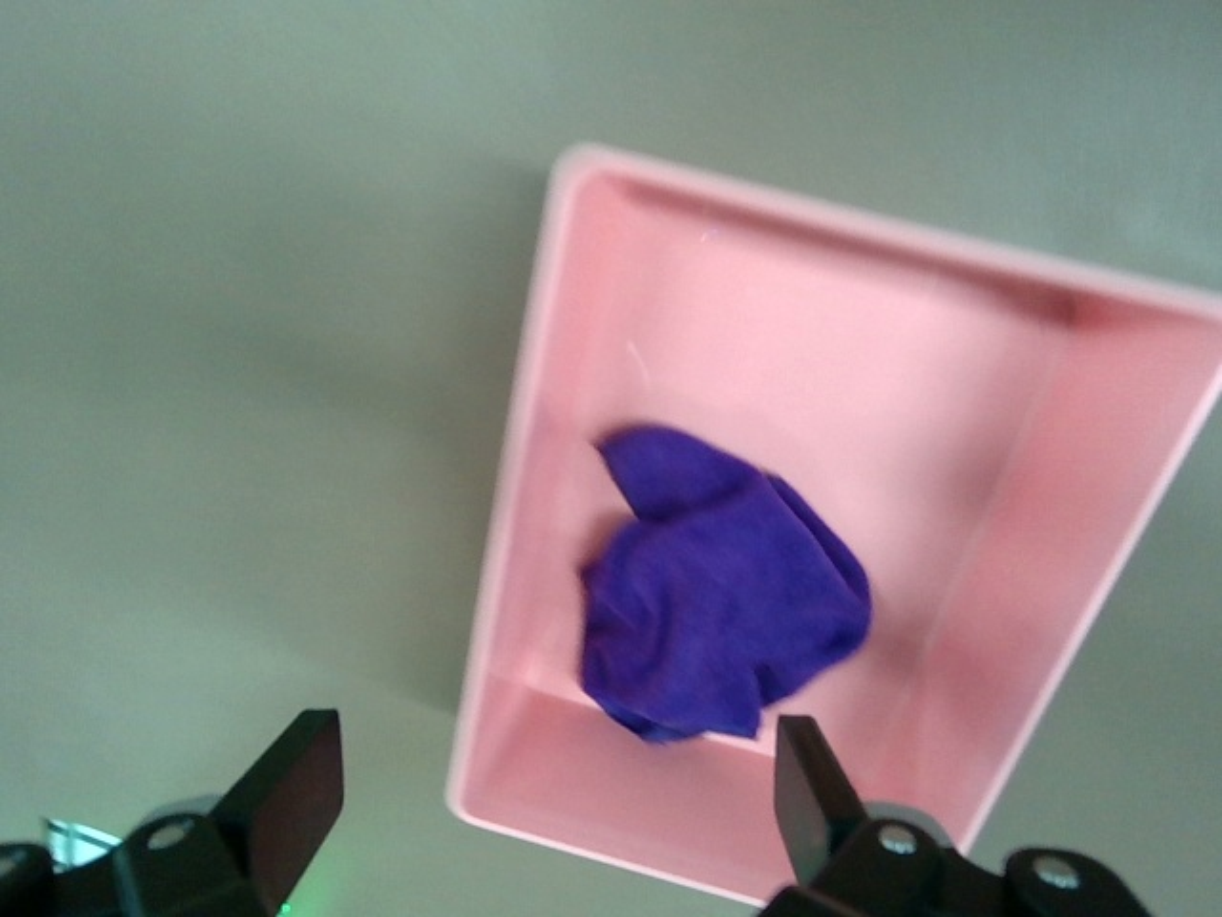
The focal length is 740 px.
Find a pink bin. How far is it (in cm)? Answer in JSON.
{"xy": [982, 409], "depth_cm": 36.6}
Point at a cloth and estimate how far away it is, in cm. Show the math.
Pixel: (728, 593)
Edges: (584, 583), (867, 588)
Size in pixels = sqrt((867 - 584)^2 + (588 - 583)^2) = 283 px
Physical size: about 15.3 cm
Depth = focal length * physical size / size in pixels = 740 * 15.3 / 283 = 40.0 cm
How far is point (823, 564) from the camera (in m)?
0.378
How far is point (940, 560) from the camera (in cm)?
39.8
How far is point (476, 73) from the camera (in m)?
0.345
